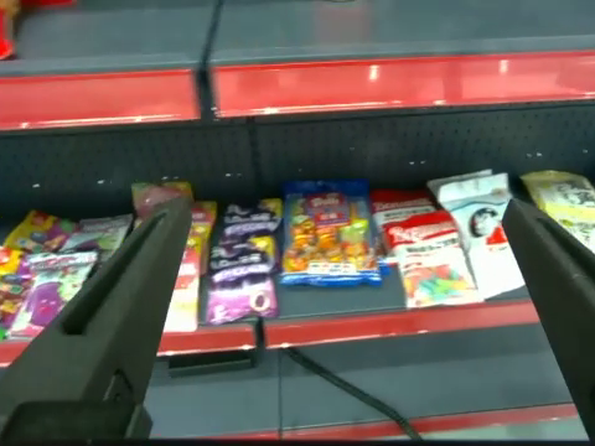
- Give the depth of the point at x=21, y=203 relative to the camera. I need it in centimeters.
- The z-distance from the camera to the point at x=21, y=203 is 79.7 centimeters.
- Guess how far the point at x=486, y=306 is from the lens. I need it in centimeters.
- The point at x=486, y=306 has a depth from the camera of 62.4 centimeters.
- Who's closer to the camera, the point at x=397, y=419 or the point at x=206, y=61?
- Between the point at x=397, y=419 and the point at x=206, y=61, the one closer to the camera is the point at x=206, y=61.
- Report the depth value at the point at x=70, y=160. I need it in centimeters.
- The point at x=70, y=160 has a depth from the camera of 73.2 centimeters.
